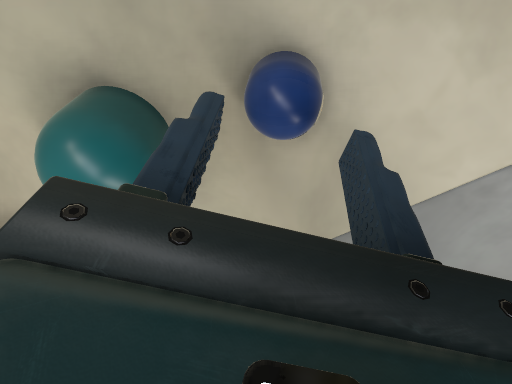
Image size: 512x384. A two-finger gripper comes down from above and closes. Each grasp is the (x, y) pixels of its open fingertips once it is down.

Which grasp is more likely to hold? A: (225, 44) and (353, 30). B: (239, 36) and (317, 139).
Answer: B

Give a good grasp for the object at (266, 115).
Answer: [[227, 88], [341, 94]]

